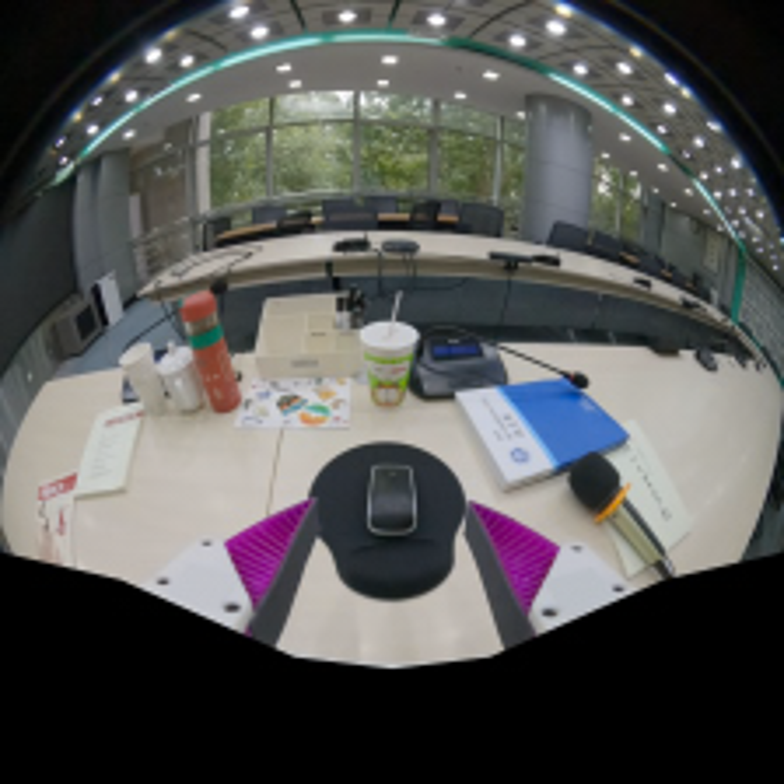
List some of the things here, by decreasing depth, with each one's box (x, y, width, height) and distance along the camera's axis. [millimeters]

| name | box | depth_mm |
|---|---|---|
| beige desk organizer | [256, 294, 104, 84] | 610 |
| colorful sticker sheet | [234, 378, 116, 52] | 546 |
| blue and white book | [455, 378, 175, 112] | 460 |
| white paper cup | [360, 322, 60, 84] | 449 |
| red thermos bottle | [178, 290, 64, 123] | 449 |
| white paper cup | [119, 343, 49, 73] | 422 |
| black conference microphone | [570, 452, 106, 126] | 332 |
| black mouse pad | [312, 441, 154, 157] | 304 |

